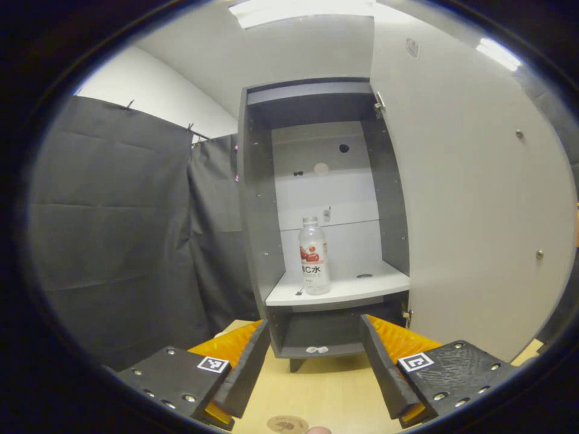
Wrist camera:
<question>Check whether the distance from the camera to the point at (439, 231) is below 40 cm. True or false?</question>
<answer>true</answer>
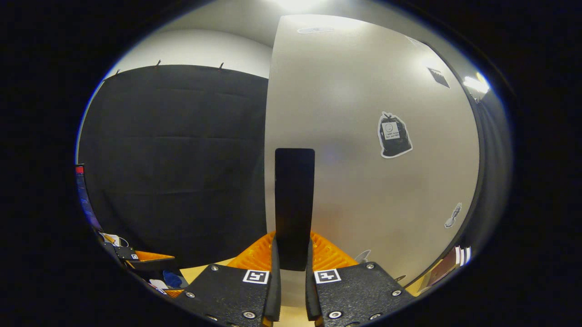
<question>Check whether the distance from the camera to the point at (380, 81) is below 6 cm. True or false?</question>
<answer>false</answer>
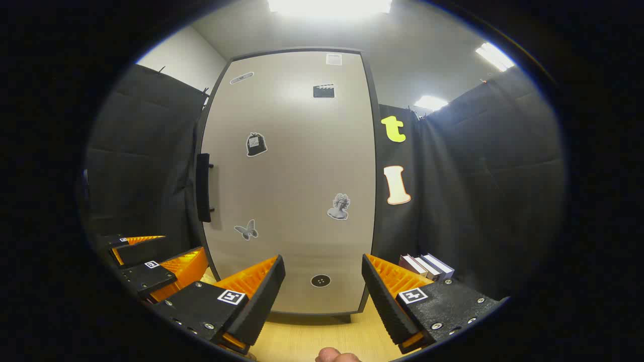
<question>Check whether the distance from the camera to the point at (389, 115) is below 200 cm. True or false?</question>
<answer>true</answer>
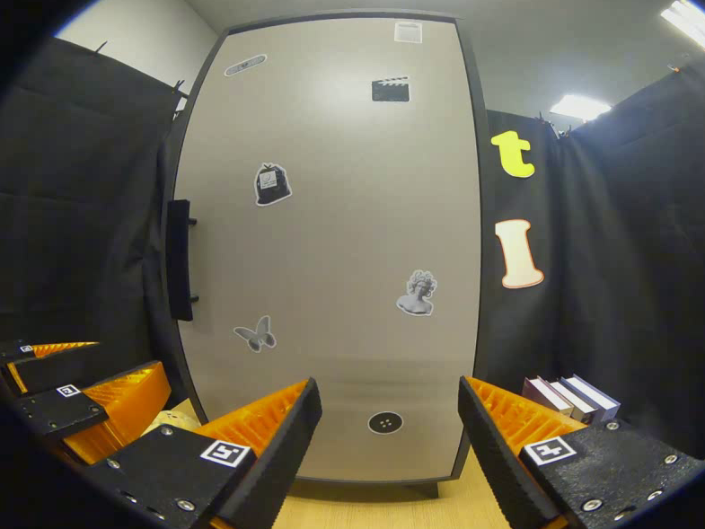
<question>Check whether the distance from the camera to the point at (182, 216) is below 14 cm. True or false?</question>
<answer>false</answer>
